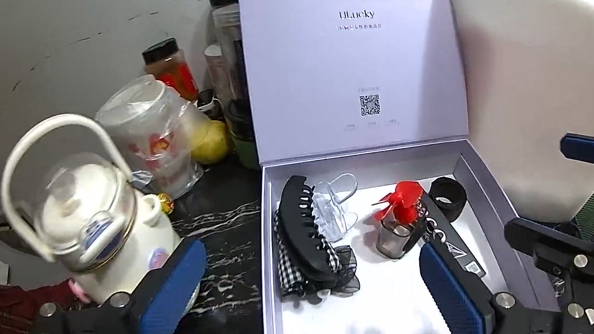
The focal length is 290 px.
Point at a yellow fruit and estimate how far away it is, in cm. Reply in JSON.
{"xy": [216, 145], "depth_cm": 33.9}
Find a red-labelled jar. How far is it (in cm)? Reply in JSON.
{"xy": [165, 61], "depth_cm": 36.3}
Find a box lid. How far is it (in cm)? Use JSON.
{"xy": [353, 56], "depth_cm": 25.3}
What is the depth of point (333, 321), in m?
0.21
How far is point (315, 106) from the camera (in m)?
0.26
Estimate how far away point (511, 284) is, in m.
0.20
